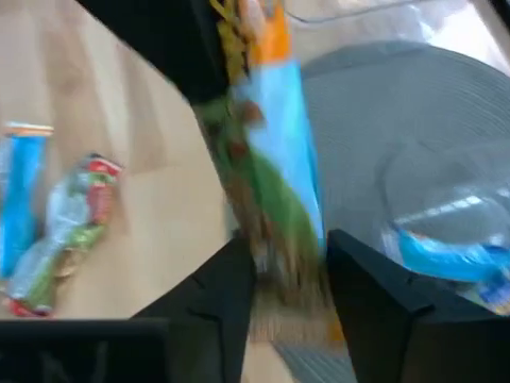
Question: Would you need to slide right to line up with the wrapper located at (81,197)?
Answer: No.

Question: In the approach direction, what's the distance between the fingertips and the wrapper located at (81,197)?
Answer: 150 mm.

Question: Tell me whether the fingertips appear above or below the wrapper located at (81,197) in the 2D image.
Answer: Below.

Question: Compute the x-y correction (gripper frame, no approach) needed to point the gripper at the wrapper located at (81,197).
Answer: Left by 152 mm and down by 43 mm.

